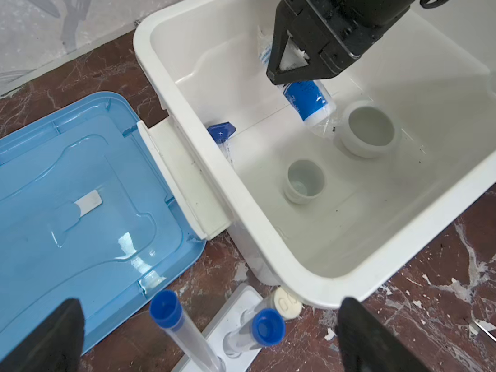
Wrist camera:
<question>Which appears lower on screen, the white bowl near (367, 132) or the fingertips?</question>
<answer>the fingertips</answer>
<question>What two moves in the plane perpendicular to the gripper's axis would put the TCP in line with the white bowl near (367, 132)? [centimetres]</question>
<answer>right 19.9 cm; down 7.1 cm</answer>
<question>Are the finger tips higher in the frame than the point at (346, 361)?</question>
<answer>yes</answer>
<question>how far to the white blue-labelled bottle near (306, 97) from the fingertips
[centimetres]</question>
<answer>approx. 22.5 cm</answer>
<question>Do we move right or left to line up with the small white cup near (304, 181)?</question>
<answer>right</answer>
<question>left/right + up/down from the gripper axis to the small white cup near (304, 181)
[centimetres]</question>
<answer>right 10.7 cm; down 10.0 cm</answer>
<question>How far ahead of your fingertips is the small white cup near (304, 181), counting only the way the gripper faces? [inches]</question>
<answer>approx. 8.7 in</answer>
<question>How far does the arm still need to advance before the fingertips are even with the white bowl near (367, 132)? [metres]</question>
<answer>approx. 0.280 m</answer>
